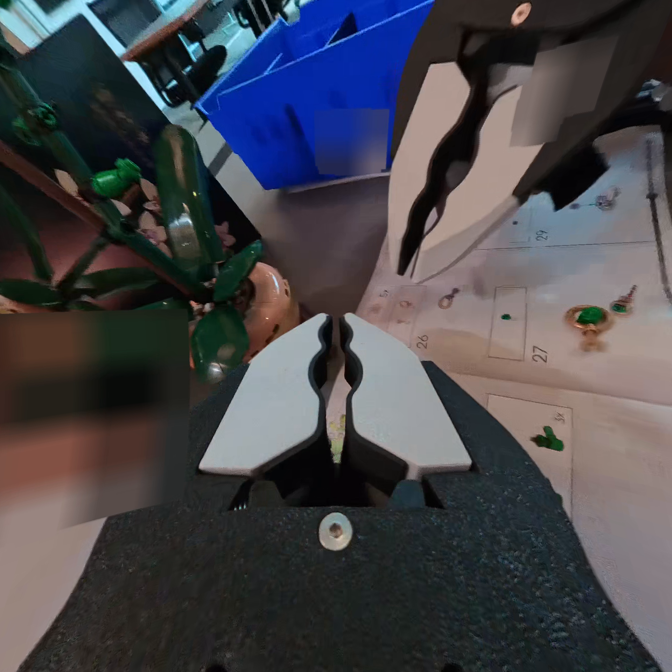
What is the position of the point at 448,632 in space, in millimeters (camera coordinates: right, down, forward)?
(16, 41, 39)

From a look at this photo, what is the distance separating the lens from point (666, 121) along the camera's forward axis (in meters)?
0.19

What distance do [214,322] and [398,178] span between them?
11.8cm

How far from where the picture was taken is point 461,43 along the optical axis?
12.1 cm

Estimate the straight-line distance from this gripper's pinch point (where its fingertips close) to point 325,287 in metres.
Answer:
0.11

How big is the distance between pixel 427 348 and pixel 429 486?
0.441 feet

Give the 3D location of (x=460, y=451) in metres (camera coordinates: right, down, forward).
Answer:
(0.029, 0.027, 0.067)

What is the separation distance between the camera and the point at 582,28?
9.7 cm

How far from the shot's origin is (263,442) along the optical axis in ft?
0.23

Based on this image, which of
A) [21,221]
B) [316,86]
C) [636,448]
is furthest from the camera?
[316,86]

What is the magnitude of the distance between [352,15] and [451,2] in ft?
1.03

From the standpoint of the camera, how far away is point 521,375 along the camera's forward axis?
0.516 feet

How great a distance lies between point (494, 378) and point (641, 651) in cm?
13.2

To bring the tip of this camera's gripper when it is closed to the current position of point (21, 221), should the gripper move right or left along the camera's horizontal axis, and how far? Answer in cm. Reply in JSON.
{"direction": "left", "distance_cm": 18.2}

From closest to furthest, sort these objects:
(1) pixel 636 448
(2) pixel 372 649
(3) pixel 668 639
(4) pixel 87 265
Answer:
1. (2) pixel 372 649
2. (3) pixel 668 639
3. (1) pixel 636 448
4. (4) pixel 87 265

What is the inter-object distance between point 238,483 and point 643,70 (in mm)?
168

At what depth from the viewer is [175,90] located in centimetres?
218.6

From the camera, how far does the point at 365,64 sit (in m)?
0.21

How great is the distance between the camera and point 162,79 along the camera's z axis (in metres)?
2.11

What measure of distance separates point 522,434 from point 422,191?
131 millimetres

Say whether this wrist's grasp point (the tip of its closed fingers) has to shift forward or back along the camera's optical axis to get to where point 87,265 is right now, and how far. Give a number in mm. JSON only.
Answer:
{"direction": "forward", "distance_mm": 47}

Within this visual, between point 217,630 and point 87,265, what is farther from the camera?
point 87,265

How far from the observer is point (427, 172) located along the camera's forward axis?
0.431 feet

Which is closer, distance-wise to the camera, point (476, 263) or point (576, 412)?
point (576, 412)

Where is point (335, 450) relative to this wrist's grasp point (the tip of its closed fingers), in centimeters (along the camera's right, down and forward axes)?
(-0.1, 8.1, 3.4)

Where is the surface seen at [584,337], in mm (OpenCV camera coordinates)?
(136, 1, 154)

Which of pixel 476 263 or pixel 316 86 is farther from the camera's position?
pixel 316 86
